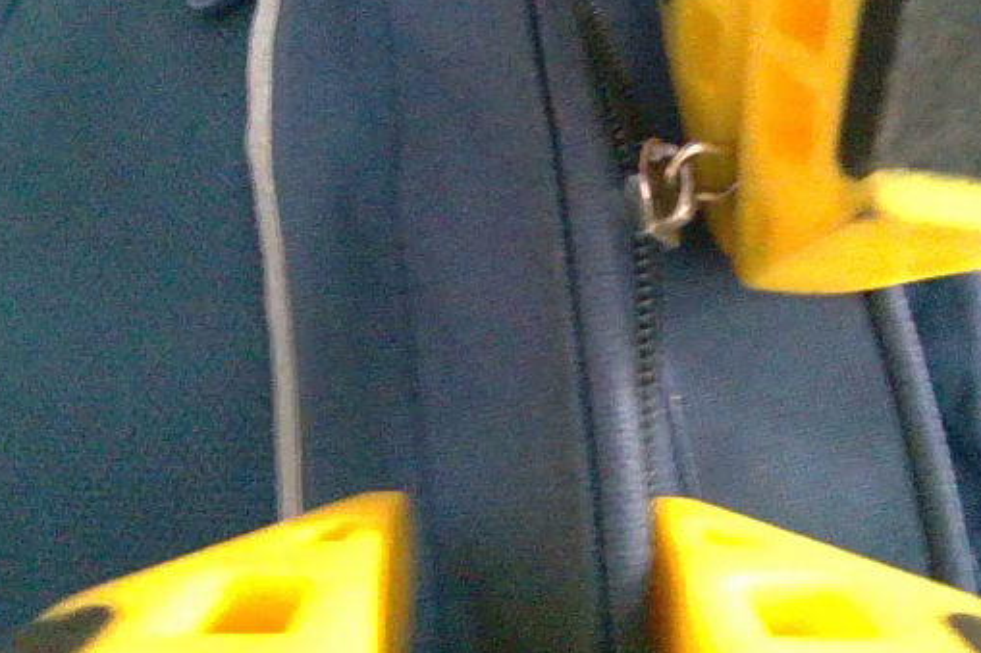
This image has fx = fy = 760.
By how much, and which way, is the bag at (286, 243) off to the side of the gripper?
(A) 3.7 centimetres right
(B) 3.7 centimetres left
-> (B) 3.7 centimetres left
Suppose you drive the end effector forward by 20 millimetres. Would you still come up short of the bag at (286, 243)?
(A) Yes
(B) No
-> (A) Yes
